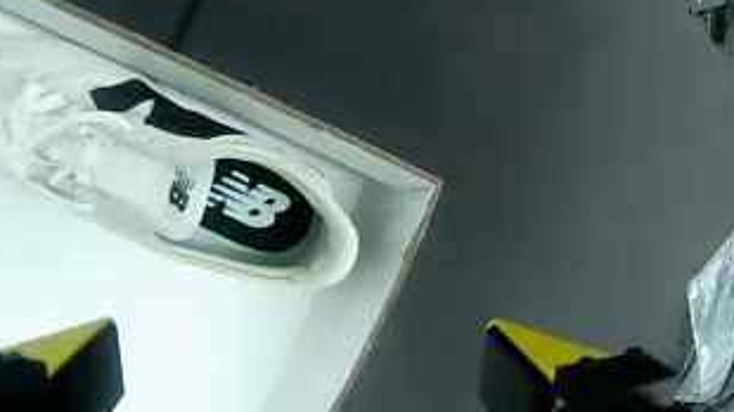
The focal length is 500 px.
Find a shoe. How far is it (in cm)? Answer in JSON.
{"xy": [53, 112], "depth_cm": 25.9}
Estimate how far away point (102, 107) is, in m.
0.28
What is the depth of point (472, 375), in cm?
45.4
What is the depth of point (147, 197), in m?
0.27
